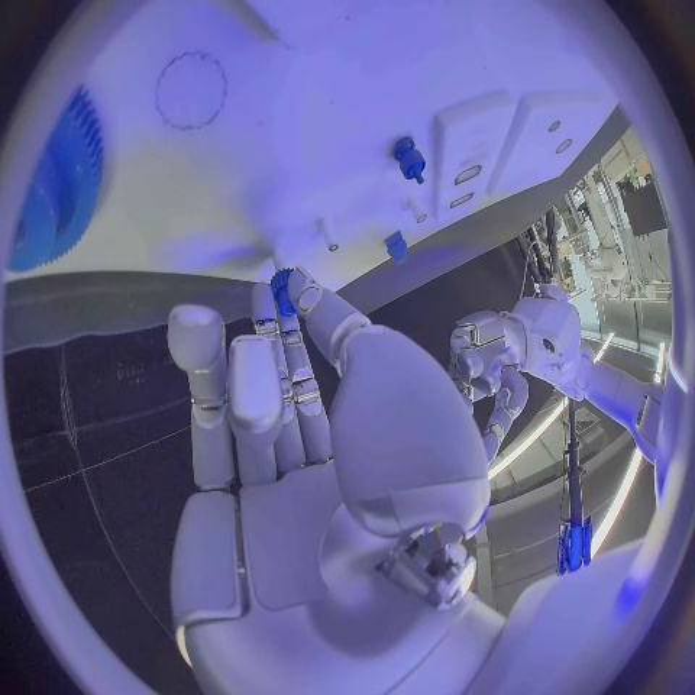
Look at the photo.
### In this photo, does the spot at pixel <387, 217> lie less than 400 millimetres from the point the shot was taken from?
Yes

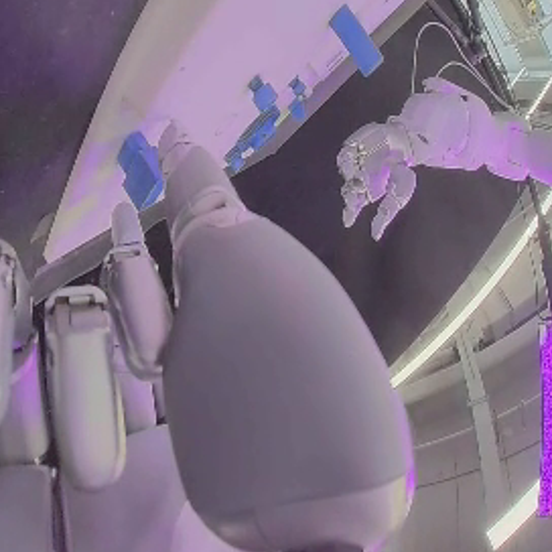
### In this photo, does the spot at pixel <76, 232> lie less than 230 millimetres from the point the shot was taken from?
Yes

